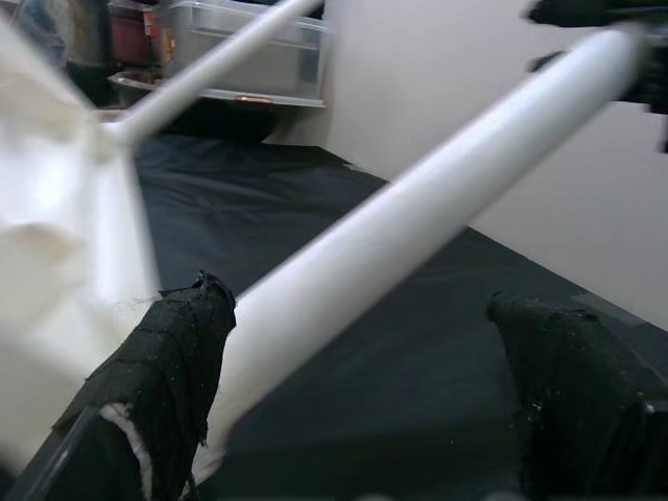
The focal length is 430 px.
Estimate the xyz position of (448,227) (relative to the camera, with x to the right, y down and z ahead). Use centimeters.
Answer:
(4.7, -1.0, 18.2)

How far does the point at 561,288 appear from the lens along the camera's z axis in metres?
0.470

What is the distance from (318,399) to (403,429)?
50mm

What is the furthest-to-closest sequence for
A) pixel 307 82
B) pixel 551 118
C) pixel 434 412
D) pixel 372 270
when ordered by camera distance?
pixel 307 82, pixel 434 412, pixel 551 118, pixel 372 270

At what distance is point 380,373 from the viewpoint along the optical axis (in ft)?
0.905

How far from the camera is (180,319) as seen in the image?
77mm

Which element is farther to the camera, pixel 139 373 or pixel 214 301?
pixel 214 301

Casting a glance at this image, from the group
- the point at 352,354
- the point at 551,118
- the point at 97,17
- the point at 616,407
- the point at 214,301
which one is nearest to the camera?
the point at 616,407

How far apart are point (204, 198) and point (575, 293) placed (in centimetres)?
45.3

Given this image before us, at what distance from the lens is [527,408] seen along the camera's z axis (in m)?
0.084

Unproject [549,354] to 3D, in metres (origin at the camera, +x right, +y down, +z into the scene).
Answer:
(0.040, 0.019, 0.079)

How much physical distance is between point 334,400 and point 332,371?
0.027 meters

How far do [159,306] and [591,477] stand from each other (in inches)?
3.10

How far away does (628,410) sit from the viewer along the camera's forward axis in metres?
0.060

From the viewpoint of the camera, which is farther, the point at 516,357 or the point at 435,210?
the point at 435,210

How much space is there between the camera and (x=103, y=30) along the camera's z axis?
1.005m

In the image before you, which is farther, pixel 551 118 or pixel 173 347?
pixel 551 118

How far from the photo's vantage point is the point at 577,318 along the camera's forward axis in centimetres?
7.7

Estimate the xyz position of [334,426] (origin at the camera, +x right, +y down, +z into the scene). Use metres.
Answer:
(-0.001, 0.094, 0.227)

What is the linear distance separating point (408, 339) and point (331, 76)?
0.713 metres

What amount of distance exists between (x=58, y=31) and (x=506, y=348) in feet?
3.866

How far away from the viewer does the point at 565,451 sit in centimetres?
7.2

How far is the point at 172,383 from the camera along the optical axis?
6.9cm
